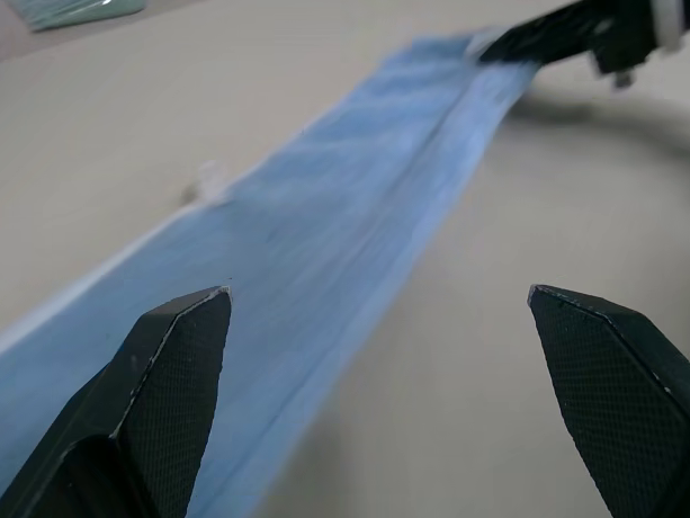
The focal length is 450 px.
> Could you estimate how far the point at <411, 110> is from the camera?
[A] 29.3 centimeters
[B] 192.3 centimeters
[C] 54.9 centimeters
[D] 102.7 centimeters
A
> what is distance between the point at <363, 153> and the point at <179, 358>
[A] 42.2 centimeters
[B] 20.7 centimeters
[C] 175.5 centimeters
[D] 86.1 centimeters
B
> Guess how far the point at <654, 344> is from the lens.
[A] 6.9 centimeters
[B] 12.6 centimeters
A
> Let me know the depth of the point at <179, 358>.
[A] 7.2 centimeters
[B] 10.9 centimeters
A
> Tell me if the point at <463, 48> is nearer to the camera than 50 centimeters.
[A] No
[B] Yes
B
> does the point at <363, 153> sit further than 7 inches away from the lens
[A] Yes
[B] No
A
